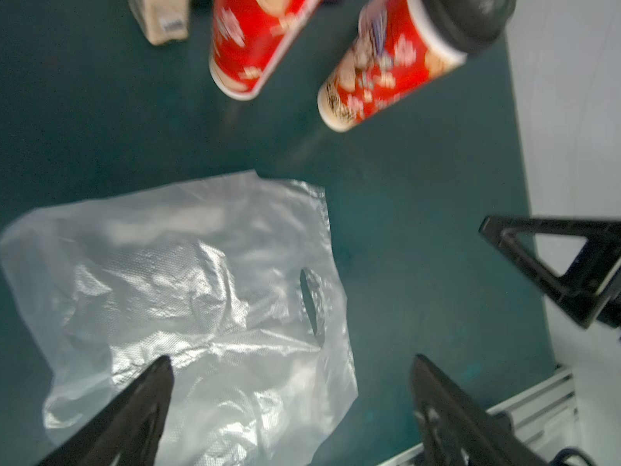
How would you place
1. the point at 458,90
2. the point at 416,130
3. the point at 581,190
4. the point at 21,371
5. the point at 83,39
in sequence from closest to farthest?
the point at 21,371, the point at 83,39, the point at 416,130, the point at 458,90, the point at 581,190

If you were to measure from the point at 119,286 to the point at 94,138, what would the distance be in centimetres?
12.6

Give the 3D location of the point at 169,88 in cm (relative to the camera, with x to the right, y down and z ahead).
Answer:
(-14.2, -13.6, 24.8)

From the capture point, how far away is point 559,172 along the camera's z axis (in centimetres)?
52.5

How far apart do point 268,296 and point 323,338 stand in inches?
3.28

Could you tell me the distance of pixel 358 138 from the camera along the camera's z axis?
355 mm

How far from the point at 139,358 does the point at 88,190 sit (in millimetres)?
145

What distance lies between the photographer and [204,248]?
0.253m

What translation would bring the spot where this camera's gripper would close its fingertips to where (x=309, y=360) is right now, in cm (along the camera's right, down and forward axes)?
(0.5, 8.5, 20.1)

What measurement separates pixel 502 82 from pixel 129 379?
2.390 ft

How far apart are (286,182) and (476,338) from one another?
0.376 m

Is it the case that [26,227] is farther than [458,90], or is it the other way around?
[458,90]

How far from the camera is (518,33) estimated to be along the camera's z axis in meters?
0.563

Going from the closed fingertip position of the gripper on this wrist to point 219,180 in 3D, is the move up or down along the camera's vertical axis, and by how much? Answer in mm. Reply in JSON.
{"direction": "up", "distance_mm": 100}

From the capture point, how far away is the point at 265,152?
0.956ft

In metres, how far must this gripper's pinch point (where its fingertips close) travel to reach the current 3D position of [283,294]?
0.194

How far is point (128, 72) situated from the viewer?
0.761 ft

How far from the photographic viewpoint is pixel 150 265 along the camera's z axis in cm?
23.0

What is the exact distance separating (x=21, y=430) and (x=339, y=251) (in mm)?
316

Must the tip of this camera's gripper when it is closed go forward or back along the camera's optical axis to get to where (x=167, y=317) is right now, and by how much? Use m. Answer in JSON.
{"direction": "forward", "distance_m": 0.138}

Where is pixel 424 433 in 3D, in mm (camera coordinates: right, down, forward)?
(36, 60, 88)

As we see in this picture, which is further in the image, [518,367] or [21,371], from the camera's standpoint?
[518,367]

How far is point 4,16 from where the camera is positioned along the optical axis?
0.192 m

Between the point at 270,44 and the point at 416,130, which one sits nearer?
the point at 270,44

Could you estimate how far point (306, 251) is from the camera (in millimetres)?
305

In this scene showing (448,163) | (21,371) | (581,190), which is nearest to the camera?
(21,371)

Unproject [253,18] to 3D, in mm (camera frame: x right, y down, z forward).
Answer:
(-40, -140, 176)
